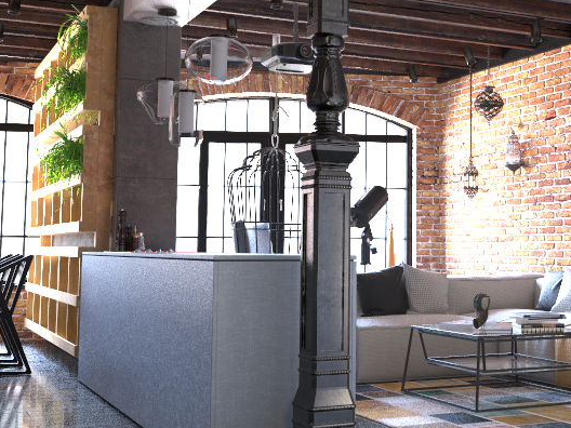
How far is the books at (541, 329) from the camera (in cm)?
546.5
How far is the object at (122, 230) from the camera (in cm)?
628.8
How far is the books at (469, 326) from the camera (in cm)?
564.0
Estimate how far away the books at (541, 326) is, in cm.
546.8
